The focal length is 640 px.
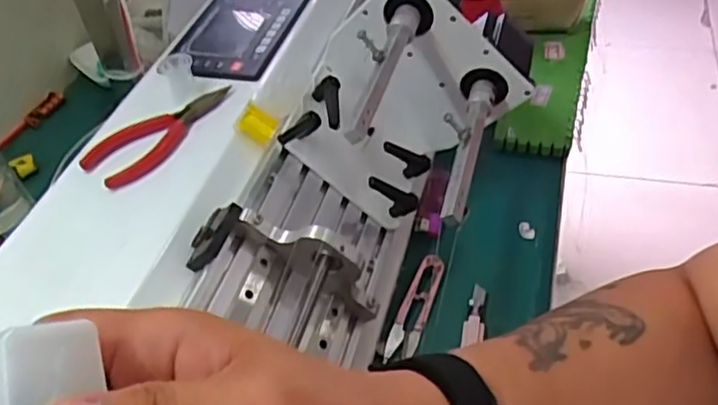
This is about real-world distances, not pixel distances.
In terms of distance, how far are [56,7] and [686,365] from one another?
2.316 ft

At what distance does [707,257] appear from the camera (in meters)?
0.399

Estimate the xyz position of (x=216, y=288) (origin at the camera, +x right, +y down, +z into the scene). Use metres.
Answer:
(-0.093, 0.056, 0.418)

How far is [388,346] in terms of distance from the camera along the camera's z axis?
48.6 cm

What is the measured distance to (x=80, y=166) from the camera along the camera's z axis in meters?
0.457

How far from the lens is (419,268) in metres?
0.525

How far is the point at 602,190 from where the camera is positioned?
1596 mm

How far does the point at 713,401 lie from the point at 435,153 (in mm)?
291

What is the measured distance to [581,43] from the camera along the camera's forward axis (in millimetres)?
761

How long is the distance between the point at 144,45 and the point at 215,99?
0.964 ft

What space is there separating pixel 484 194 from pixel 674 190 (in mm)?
1277

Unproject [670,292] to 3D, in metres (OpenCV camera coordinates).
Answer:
(0.183, 0.053, 0.378)

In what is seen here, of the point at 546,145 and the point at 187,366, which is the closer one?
the point at 187,366

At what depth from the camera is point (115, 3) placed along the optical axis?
57.9cm

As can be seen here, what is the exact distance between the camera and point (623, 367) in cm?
33.2

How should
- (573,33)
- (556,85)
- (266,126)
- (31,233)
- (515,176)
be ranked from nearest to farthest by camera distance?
1. (31,233)
2. (266,126)
3. (515,176)
4. (556,85)
5. (573,33)

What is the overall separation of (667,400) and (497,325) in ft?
0.557

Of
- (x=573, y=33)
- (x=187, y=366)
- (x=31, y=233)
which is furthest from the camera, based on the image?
(x=573, y=33)

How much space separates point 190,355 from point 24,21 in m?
0.647

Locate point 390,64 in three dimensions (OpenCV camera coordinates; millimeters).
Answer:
(21, -90, 422)

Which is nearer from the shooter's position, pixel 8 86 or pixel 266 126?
pixel 266 126

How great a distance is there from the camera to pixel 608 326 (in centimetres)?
34.3

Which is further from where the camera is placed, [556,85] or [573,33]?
[573,33]
